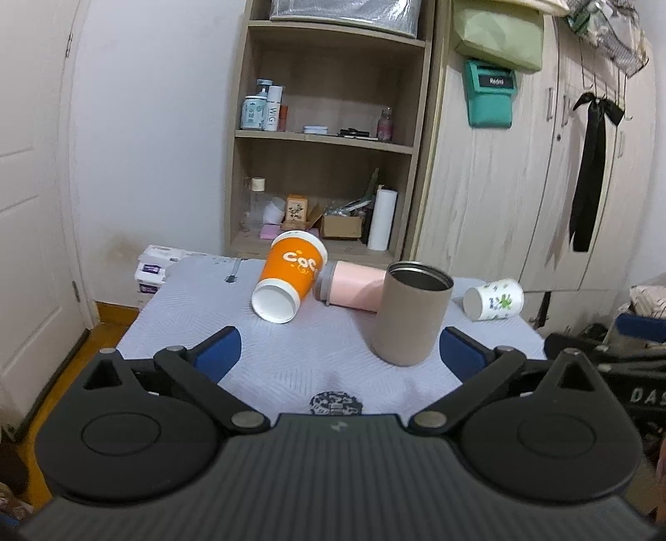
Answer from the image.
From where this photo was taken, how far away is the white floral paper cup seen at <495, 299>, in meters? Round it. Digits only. 0.44
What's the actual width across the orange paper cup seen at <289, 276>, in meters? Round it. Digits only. 0.07
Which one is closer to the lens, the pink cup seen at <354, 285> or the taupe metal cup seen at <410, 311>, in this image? taupe metal cup
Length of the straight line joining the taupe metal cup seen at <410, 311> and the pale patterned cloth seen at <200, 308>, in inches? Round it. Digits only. 11
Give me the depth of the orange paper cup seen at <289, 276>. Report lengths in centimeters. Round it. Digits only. 40
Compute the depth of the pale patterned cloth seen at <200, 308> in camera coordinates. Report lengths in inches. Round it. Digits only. 16
